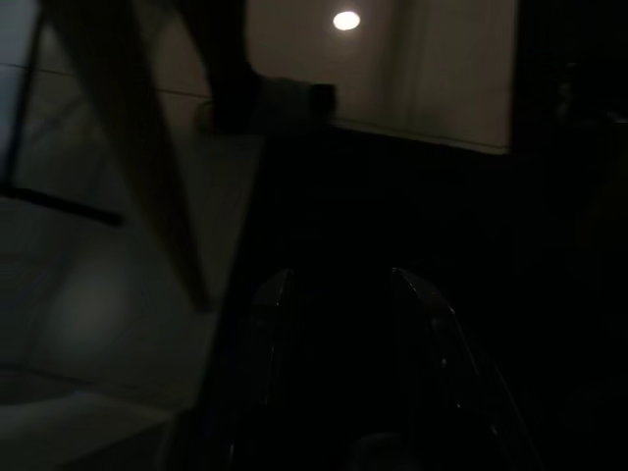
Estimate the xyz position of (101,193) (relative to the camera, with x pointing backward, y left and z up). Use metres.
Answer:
(-0.807, 0.441, 0.079)

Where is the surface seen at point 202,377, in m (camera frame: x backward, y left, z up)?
(-0.682, 0.200, -0.247)

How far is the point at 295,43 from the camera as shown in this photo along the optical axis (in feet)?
2.92

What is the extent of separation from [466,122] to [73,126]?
83.1cm

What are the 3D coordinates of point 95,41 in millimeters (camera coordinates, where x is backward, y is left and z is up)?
(-213, 120, 102)

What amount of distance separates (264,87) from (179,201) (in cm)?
43.0

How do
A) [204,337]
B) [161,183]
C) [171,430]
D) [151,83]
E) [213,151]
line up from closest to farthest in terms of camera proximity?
[151,83], [161,183], [171,430], [204,337], [213,151]

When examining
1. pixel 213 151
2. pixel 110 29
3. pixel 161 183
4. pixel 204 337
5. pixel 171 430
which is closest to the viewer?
pixel 110 29

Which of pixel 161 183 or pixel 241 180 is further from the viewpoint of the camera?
pixel 241 180

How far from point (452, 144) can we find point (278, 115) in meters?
0.35

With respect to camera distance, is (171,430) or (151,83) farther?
(171,430)

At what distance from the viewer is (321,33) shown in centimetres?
89.5

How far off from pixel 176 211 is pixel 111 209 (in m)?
0.50

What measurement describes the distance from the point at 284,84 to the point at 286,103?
34 millimetres

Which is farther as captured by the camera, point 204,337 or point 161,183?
point 204,337

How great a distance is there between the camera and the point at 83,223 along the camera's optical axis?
79.1 centimetres

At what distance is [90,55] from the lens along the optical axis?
220 mm

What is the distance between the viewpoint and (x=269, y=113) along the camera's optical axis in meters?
0.77

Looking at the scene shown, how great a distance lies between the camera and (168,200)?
1.176 feet

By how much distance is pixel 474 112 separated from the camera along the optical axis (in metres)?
0.82

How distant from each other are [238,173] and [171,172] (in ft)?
1.56

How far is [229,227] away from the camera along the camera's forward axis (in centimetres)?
76.7

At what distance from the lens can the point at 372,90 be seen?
0.84 metres
